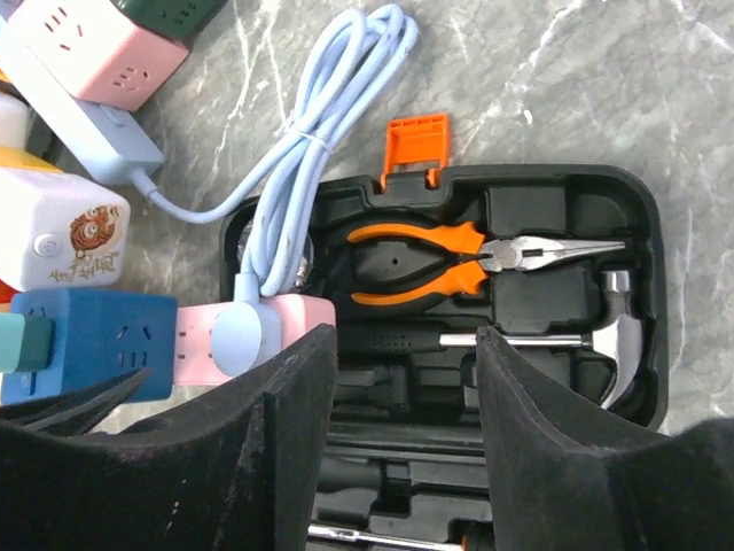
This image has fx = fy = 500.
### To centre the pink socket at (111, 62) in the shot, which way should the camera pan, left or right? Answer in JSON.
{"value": "left"}

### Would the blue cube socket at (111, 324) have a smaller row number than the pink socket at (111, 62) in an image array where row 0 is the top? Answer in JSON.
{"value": "no"}

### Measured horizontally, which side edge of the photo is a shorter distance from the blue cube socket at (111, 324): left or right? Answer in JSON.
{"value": "left"}

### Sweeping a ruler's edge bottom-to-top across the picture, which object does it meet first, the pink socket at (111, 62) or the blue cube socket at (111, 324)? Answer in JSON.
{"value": "the blue cube socket"}

